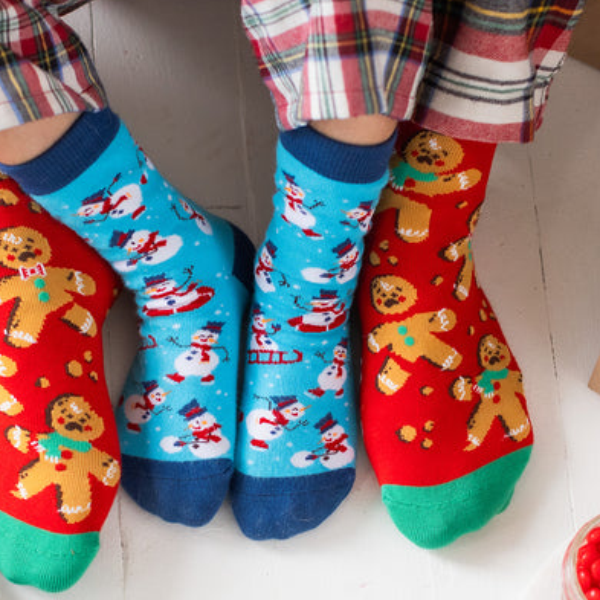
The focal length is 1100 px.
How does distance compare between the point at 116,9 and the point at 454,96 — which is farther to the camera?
the point at 116,9

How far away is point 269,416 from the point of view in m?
0.97

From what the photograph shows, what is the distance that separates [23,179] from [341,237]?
246 mm

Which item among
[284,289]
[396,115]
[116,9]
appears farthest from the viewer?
[116,9]

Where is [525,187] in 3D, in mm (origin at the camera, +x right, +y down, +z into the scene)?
(223, -112, 1106)

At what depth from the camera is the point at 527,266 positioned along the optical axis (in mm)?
1085

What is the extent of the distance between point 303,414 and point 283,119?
282mm

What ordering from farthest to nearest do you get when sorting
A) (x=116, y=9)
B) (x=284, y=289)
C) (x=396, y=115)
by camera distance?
(x=116, y=9) → (x=284, y=289) → (x=396, y=115)

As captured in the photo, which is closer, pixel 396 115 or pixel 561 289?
pixel 396 115

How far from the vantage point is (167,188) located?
34.8 inches

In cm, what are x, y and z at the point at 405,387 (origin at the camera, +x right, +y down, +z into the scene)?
(9, 8, 97)

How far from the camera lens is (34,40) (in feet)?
2.49

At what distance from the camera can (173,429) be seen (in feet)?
3.15

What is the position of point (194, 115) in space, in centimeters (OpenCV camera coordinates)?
(-11, -18, 109)

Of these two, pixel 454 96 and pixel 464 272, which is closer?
pixel 454 96

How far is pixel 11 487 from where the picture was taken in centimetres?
91

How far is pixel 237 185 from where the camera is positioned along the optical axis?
3.53 ft

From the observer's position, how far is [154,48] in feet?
3.61

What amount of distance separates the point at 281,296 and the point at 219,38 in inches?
12.6

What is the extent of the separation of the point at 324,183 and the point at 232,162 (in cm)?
29

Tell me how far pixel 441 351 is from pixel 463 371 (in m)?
0.03

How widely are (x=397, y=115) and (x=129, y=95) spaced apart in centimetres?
40

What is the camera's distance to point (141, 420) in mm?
975
